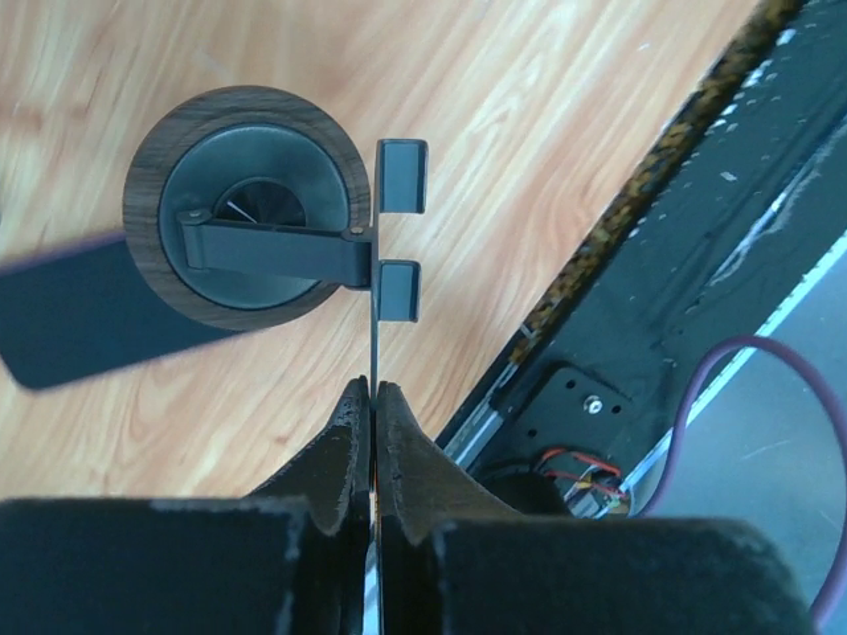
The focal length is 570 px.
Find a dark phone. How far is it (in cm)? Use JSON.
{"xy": [86, 311], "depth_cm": 29.7}
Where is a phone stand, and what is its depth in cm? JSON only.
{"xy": [246, 204], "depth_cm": 20.6}
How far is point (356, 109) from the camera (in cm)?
27.9
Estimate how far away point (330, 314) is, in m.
0.323
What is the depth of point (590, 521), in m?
0.035
